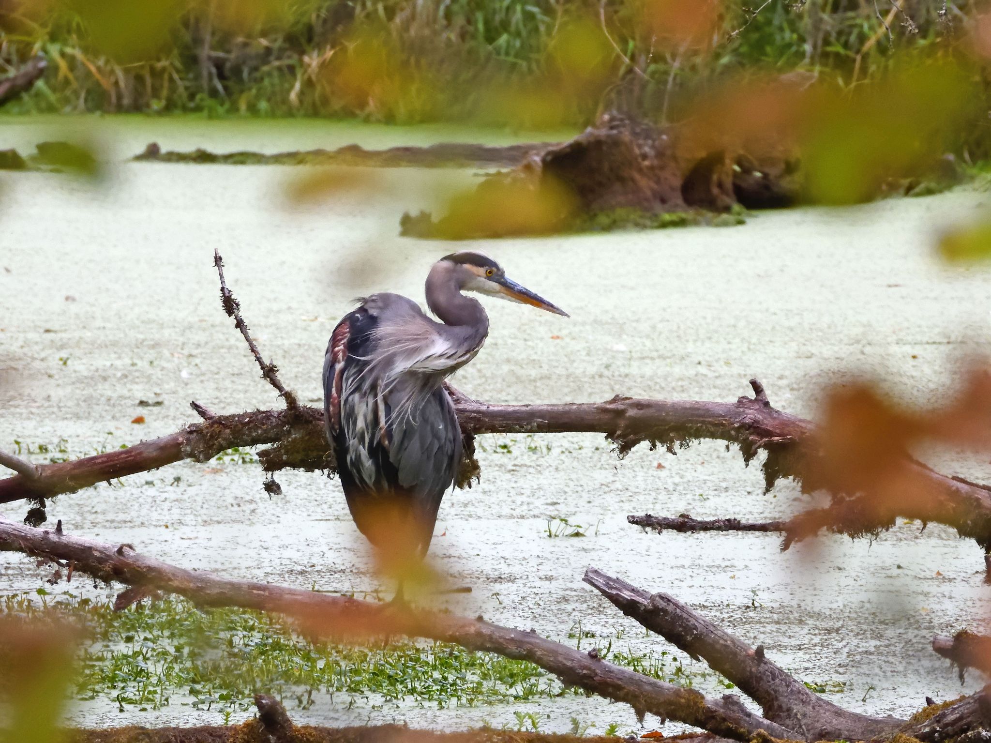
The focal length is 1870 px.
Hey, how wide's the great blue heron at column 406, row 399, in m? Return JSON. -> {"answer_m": 0.259}
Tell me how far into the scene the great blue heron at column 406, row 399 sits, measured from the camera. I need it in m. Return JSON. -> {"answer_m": 3.421}
